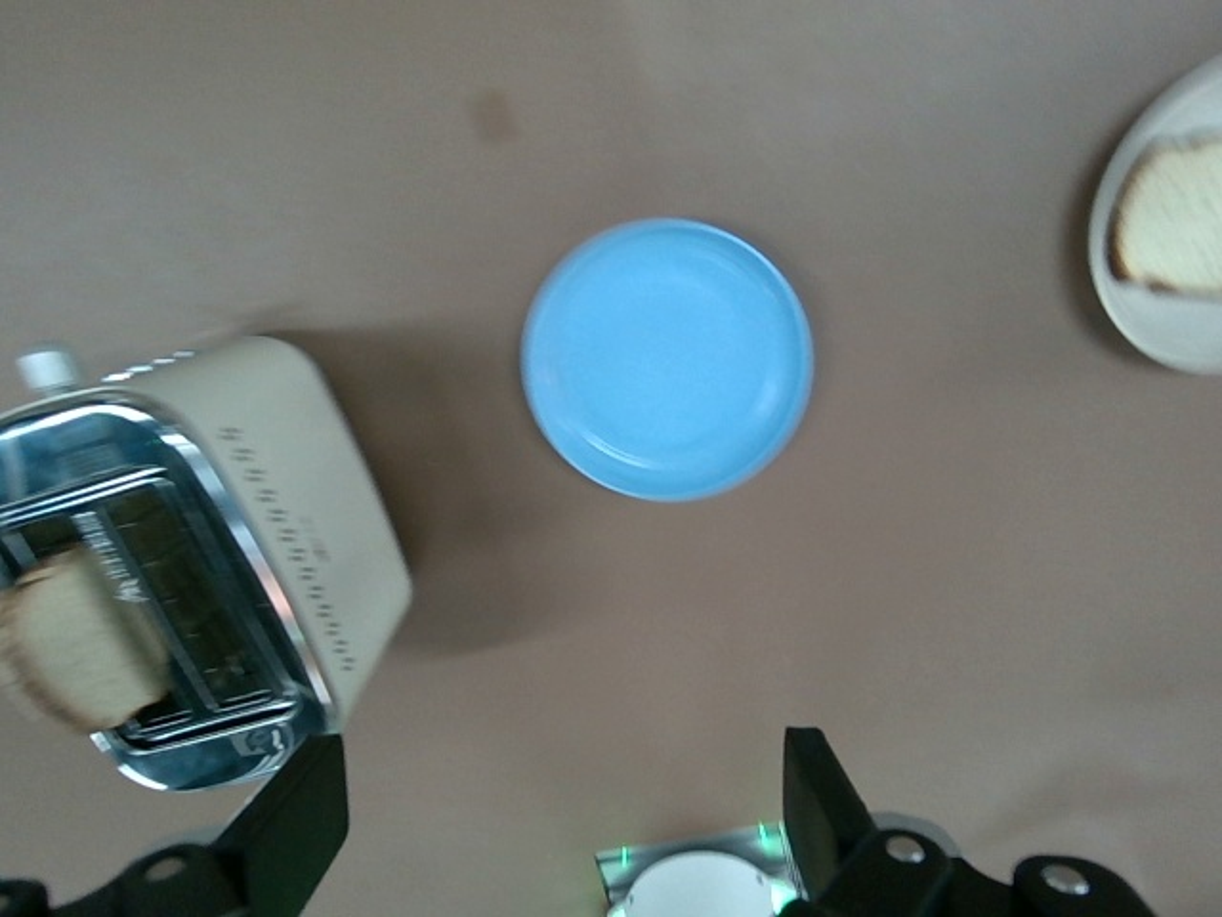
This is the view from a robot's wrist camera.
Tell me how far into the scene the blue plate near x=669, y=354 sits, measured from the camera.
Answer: about 53.2 cm
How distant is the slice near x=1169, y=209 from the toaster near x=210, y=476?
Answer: about 61.3 cm
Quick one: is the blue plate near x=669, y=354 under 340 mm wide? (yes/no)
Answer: yes
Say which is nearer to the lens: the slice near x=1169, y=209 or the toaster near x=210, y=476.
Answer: the toaster
